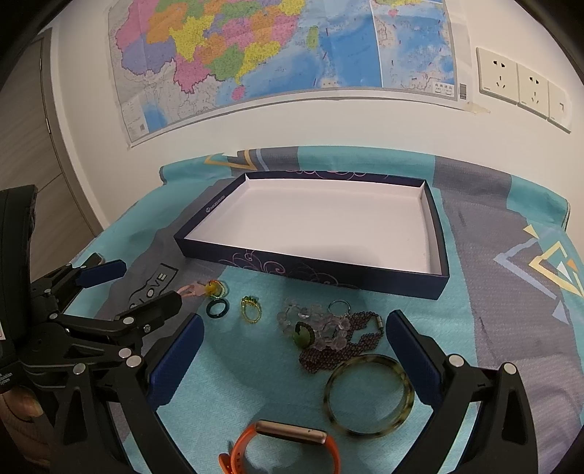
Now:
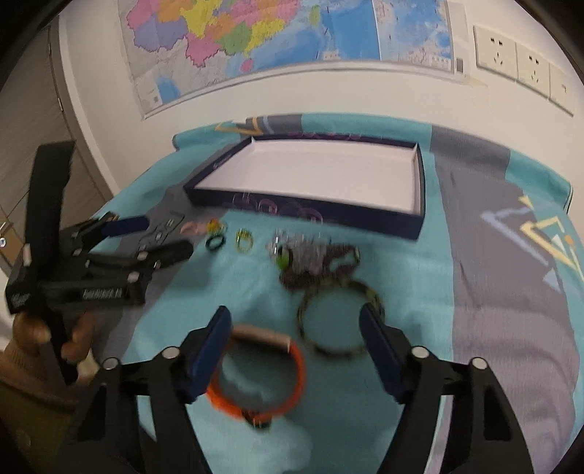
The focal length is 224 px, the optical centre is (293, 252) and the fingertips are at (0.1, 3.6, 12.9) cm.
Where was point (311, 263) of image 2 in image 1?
[335, 341]
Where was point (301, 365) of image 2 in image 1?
[337, 456]
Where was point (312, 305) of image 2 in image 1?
[338, 385]
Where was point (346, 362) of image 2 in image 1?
[376, 438]
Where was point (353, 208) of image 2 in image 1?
[371, 270]
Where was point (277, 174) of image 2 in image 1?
[277, 221]
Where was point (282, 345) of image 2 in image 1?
[315, 439]
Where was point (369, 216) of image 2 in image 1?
[388, 278]
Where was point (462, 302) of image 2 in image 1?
[484, 360]
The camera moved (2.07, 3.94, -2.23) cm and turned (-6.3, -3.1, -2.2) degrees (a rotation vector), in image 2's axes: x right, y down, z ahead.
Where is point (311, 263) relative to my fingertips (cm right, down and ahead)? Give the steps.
Same point in image 1: (335, 341)
Lens distortion: too large to triangulate
Depth ≈ 18.1 cm
Right of the camera = (x − centre x) × depth / focal length = (311 − 293) × 18.1 / 224 = 1.5 cm
Down from the camera = (y − centre y) × depth / focal length = (263 − 252) × 18.1 / 224 = 0.9 cm
From the fingertips = (right, down, depth) − fingertips = (1.5, 0.9, 18.1) − (0.1, 3.6, 12.9) = (1.4, -2.7, 5.2) cm
Between the fingers? no
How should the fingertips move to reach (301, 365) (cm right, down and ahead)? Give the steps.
Same point in image 1: (337, 456)
Lens distortion: too large to triangulate
Depth ≈ 11.8 cm
Right of the camera ≈ 0.4 cm
Down from the camera ≈ 6.6 cm
From the fingertips = (right, down, depth) − fingertips = (0.4, 6.6, 11.8) − (0.1, 3.6, 12.9) = (0.3, 3.0, -1.1) cm
Between the fingers? no
